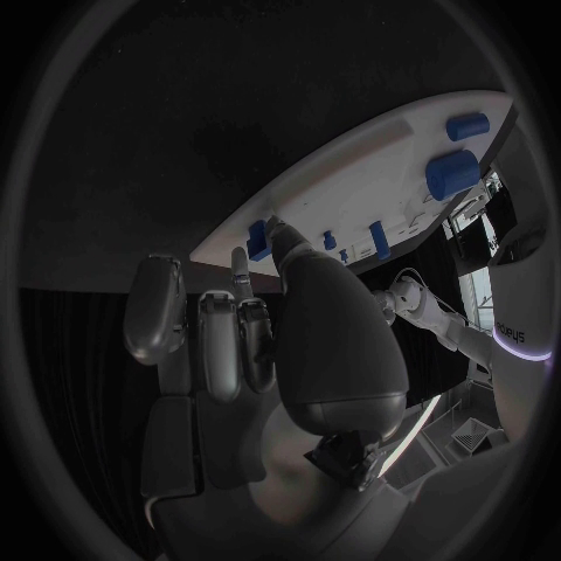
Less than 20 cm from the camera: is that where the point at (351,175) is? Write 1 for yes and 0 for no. 1
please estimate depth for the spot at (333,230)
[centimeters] In camera coordinates, the spot at (333,230) has a depth of 16.4 cm.
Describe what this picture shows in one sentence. A dim fisheye view shows a dark robotic hand reaching toward a pale tabletop with several blue objects on it, with another part of the robot visible on the right.
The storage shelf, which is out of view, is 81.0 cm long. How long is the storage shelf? 81.0 cm
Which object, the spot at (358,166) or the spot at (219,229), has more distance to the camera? In terms of distance to the camera, between the spot at (358,166) and the spot at (219,229) the larger belongs to the spot at (219,229).
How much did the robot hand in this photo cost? Can't tell from the photo.
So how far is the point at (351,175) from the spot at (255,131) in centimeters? From the point at (351,175) to the spot at (255,131) it is 6.6 cm.
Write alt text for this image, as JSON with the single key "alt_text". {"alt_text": "Dark fisheye view of a robot hand reaching toward blue objects on a pale tabletop"}
